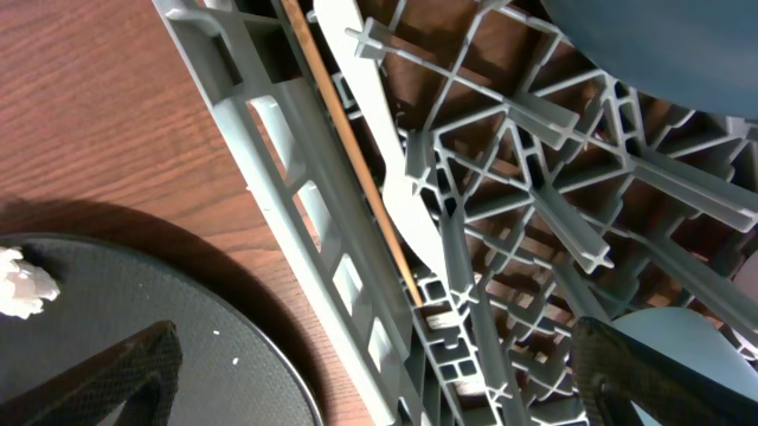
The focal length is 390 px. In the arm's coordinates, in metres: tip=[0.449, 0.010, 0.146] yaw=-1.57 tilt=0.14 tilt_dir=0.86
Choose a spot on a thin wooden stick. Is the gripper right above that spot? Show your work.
Thin wooden stick: at (299, 24)
Spot straight below the gripper: (400, 199)
Error right in the picture ~ -0.053 m
Error up in the picture ~ 0.090 m
Picture right, in the arm's axes = (cos(yaw), sin(yaw)) = (cos(-1.57), sin(-1.57)) = (0.001, -1.000)
Picture up, in the arm's axes = (-sin(yaw), cos(yaw)) = (1.000, 0.001)
Move = error right * picture right + error up * picture up = -0.053 * (0.001, -1.000) + 0.090 * (1.000, 0.001) = (0.090, 0.053) m
Goal = tip + move = (0.449, 0.010) + (0.090, 0.053) = (0.539, 0.063) m
Length of the move = sqrt(0.090**2 + 0.053**2) = 0.104 m
Lined up (within 0.02 m)? 0.104 >= 0.02, so no
